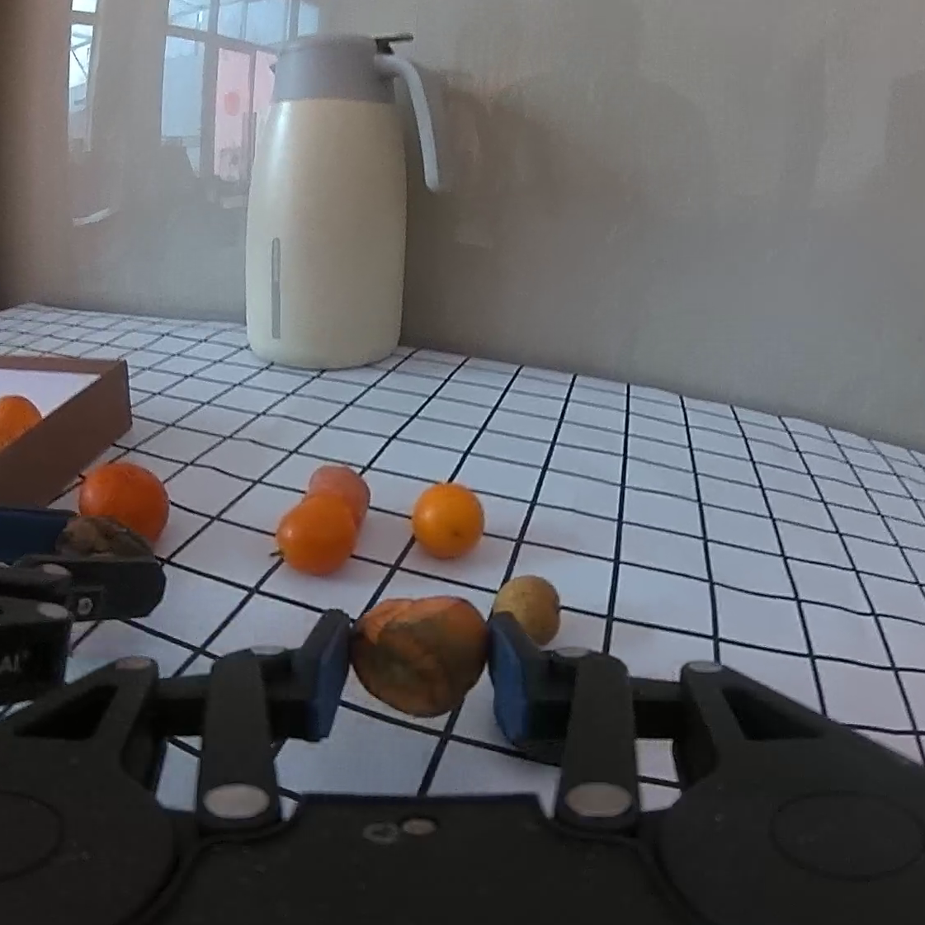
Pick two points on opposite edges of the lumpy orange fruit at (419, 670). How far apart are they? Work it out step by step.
True size ≈ 2.8 cm
Edges: (419, 598), (419, 717)
Apparent size = 717 - 598 = 119 px
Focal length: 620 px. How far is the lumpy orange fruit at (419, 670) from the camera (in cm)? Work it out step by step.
Depth = focal length · true size / apparent size = 620 · 2.8 / 119 = 14.6 cm
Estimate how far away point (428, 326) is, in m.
0.564
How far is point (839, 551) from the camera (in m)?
0.295
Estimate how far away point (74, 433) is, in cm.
30.9
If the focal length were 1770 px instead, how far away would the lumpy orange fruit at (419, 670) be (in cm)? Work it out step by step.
Depth = focal length · true size / apparent size = 1770 · 2.8 / 119 = 41.6 cm
